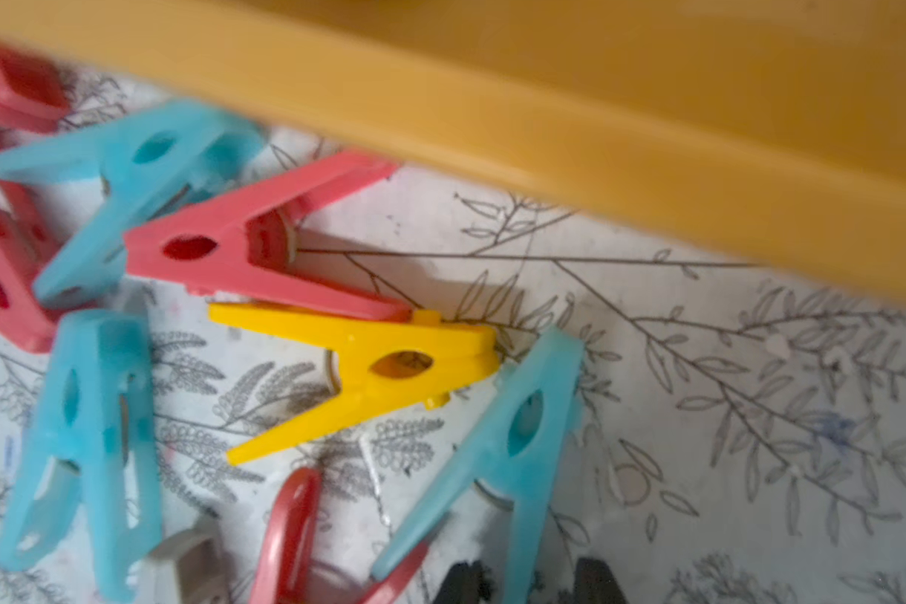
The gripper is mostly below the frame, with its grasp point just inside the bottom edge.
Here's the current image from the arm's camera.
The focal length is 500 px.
How far must I translate sideways so my jaws align with the teal clothespin located at (506, 445), in centimetres? Format: JSON Count right as positive.
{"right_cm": -0.4}
what depth is the teal clothespin located at (506, 445) at
Measure in centimetres. Format: JSON
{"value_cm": 9.4}
Does the hand have to go higher or lower in its camera image to point at the teal clothespin located at (506, 445)? Format: JSON
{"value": "up"}
